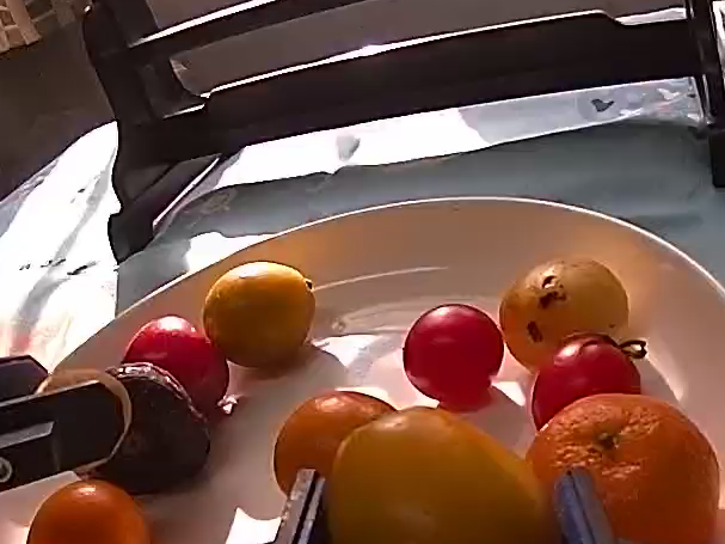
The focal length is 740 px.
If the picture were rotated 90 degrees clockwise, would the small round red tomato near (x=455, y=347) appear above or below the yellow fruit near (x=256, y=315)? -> Below.
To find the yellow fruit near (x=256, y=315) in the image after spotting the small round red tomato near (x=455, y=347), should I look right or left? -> Left.
